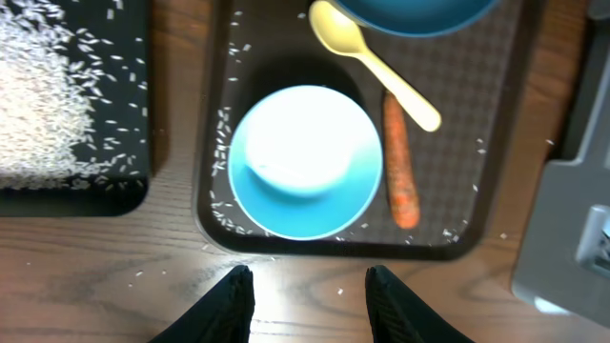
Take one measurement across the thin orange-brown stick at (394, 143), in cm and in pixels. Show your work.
Real size ≈ 12.8 cm
Edges: (386, 92), (408, 228)
Size in pixels = √((408 − 386)² + (228 − 92)²) = 138 px
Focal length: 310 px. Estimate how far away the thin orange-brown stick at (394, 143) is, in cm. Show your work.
Distance = focal length × real size / size in pixels = 310 × 12.8 / 138 = 28.8 cm
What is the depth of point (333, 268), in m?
0.315
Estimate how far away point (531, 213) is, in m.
0.356
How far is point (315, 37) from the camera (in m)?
0.265
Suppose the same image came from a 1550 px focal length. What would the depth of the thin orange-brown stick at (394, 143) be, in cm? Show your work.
Distance = focal length × real size / size in pixels = 1550 × 12.8 / 138 = 143.8 cm
